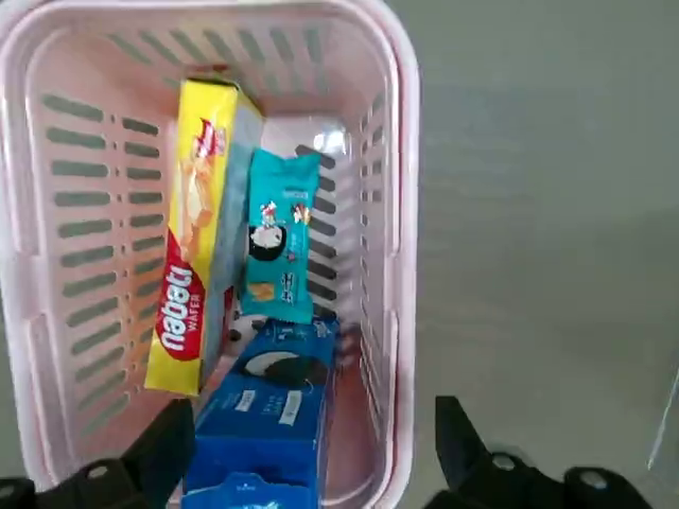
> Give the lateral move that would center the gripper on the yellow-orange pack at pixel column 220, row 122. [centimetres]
left by 6
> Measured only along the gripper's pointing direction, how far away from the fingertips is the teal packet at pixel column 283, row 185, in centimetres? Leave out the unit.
16
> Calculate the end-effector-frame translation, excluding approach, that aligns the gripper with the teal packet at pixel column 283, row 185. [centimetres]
left by 3, then up by 9
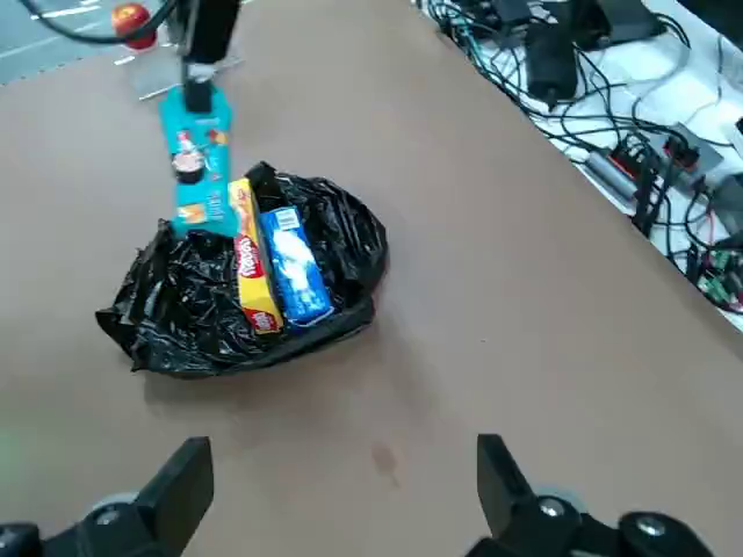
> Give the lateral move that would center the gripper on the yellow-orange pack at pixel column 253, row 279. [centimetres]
left by 14
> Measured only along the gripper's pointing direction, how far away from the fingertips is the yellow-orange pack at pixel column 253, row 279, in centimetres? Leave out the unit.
41
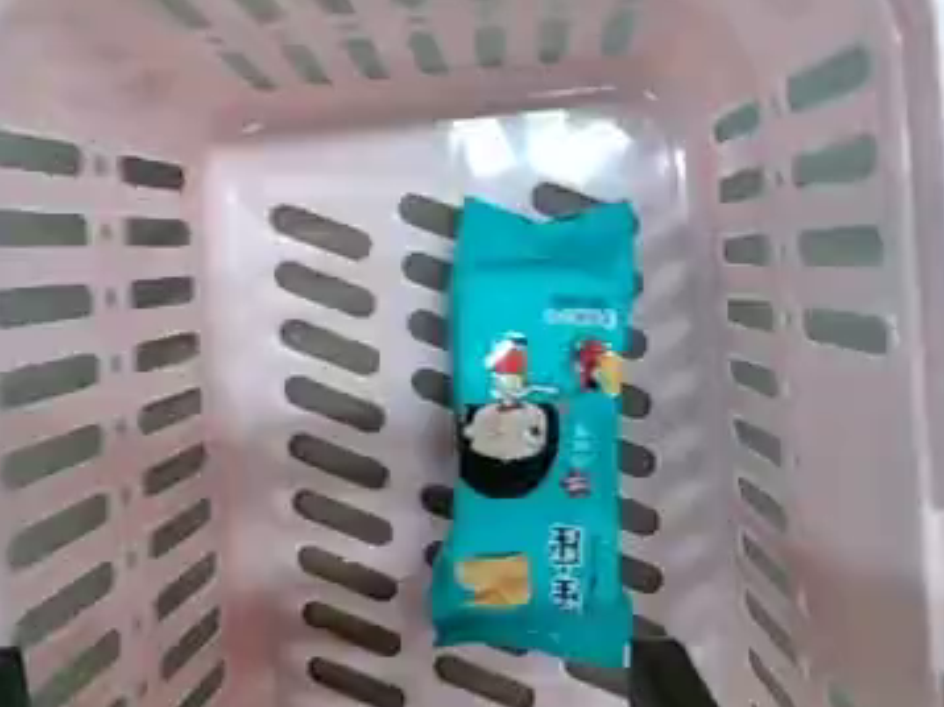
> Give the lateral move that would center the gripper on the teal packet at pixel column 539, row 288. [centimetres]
right by 5
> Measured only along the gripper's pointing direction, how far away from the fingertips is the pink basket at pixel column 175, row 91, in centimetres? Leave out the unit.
13
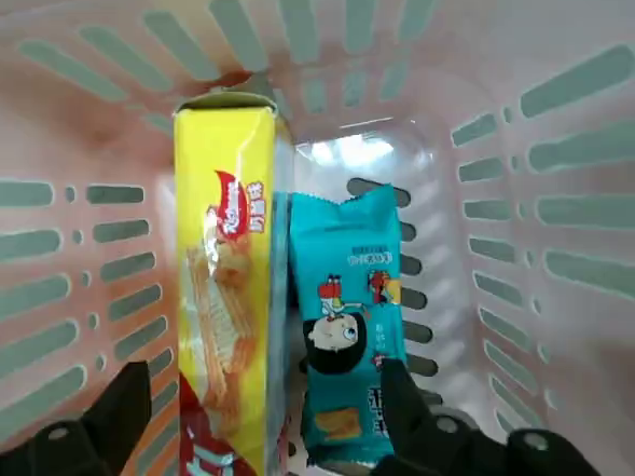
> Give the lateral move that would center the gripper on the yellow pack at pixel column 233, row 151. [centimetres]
left by 1
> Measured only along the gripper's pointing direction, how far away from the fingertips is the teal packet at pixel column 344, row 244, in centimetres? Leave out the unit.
4
